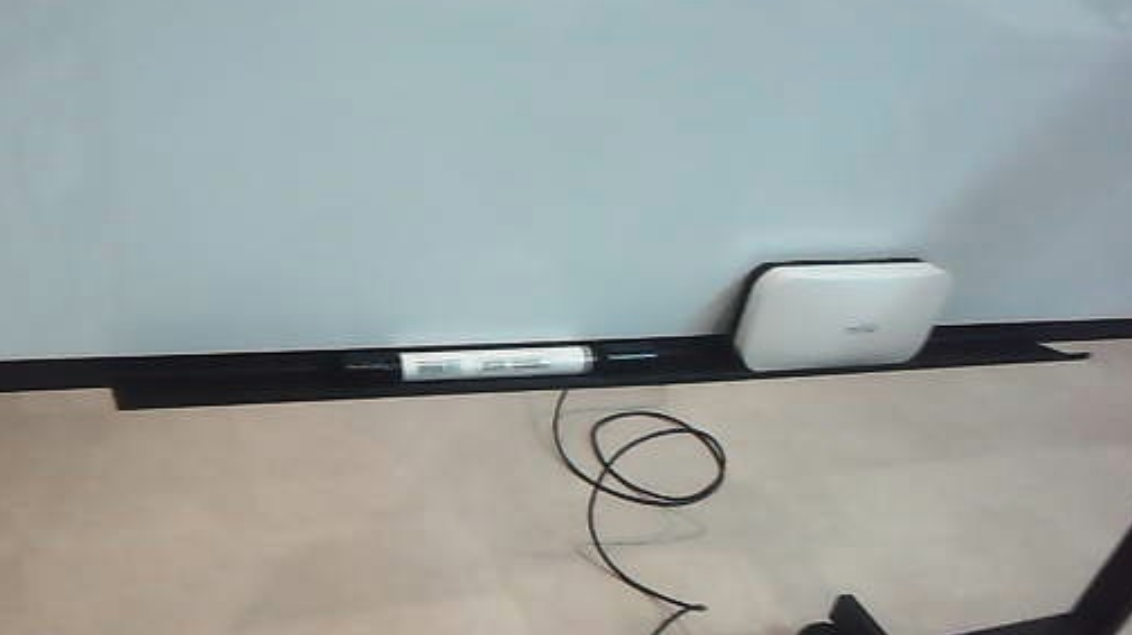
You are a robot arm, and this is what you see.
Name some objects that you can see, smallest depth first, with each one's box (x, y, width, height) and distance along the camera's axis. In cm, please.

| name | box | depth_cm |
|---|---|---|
| whiteboard marker | [400, 346, 195, 35] | 54.1 |
| white plastic box | [734, 260, 218, 112] | 56.8 |

